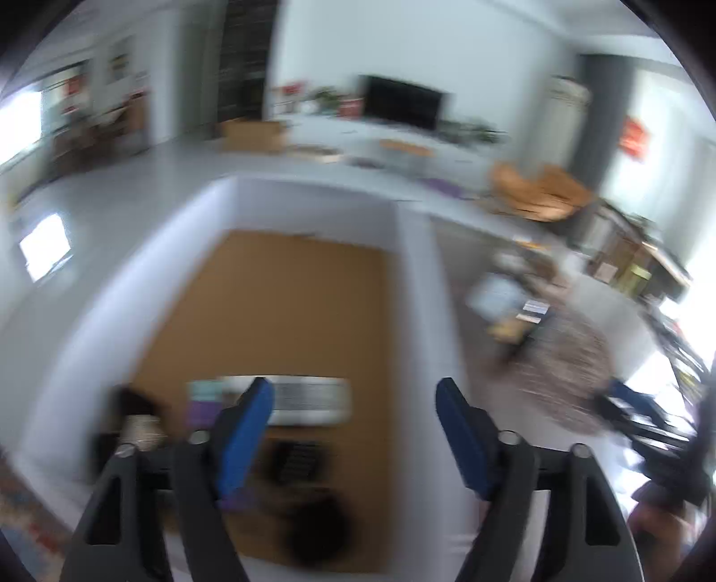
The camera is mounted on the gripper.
### Please tell me the depth of the spot at (x=283, y=511) as seen from the camera. I need it in meters. Round it.
0.18

### If I drew a straight line from the spot at (x=579, y=316) to the spot at (x=430, y=347), how long would it be in meters? Round it.
0.48

### Where in the image can you see a dark blob?
(x=318, y=533)

### Find a white-walled box and give the pixel.
(x=412, y=287)

